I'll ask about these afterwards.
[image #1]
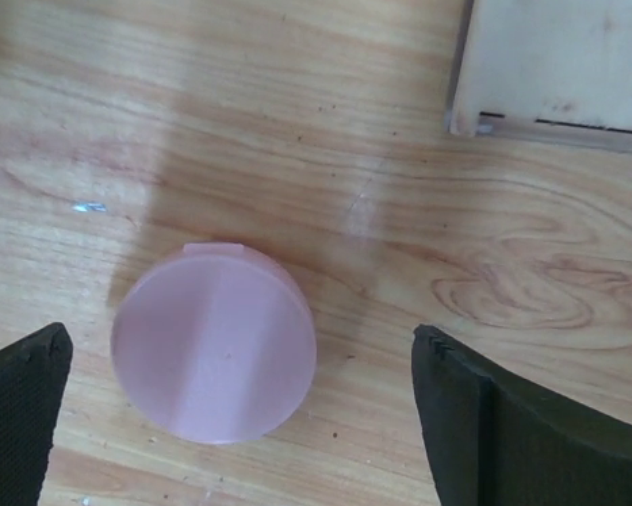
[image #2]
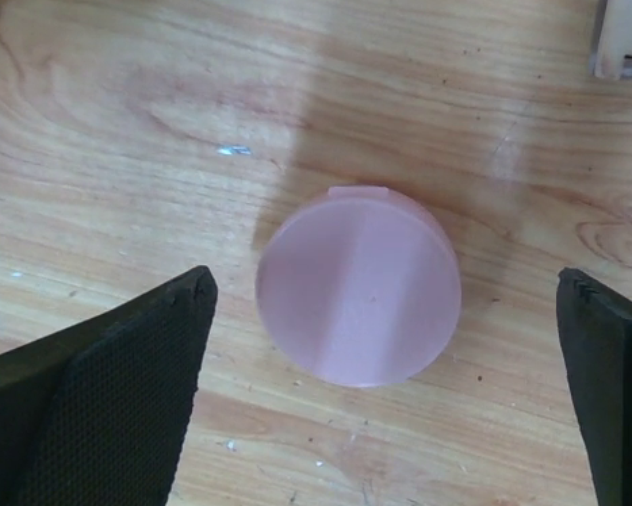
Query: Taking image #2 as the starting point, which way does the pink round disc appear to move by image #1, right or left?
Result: Left
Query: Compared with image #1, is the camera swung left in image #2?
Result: Yes
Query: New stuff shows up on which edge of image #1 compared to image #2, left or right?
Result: Right
